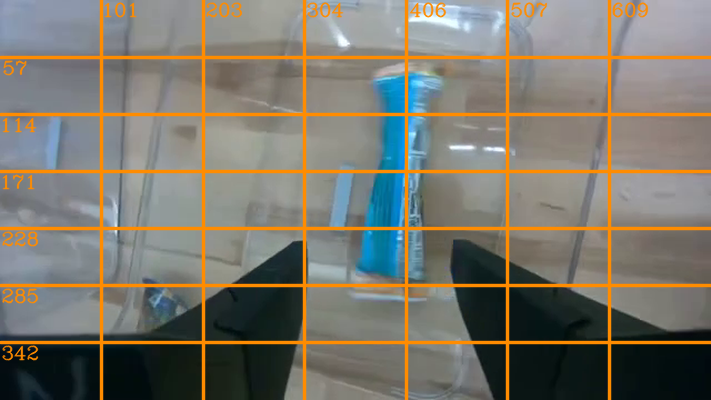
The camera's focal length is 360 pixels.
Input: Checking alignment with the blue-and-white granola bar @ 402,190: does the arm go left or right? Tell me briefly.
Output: Compared with the jaws, the blue-and-white granola bar @ 402,190 is off to the right.
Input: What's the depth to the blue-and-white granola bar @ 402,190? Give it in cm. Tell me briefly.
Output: The estimated depth of the blue-and-white granola bar @ 402,190 from the camera is 19.1 cm.
